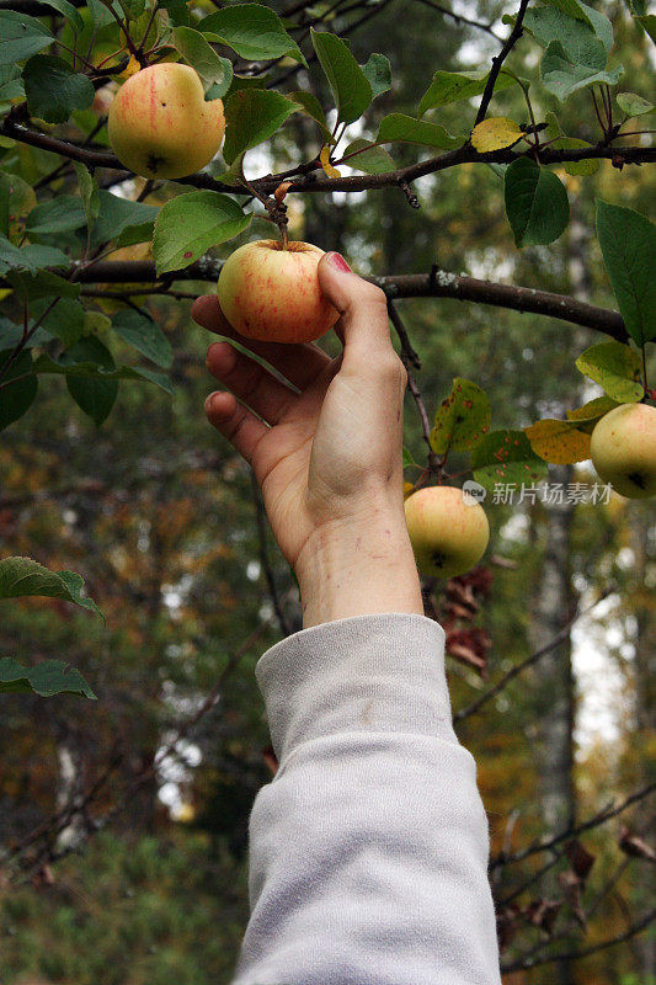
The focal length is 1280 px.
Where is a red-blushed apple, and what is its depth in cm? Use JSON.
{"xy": [276, 292], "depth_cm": 68.4}
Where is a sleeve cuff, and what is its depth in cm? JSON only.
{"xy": [357, 680], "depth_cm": 61.0}
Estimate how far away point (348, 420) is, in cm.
67.9
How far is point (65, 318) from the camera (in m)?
0.777
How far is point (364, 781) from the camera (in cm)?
57.2
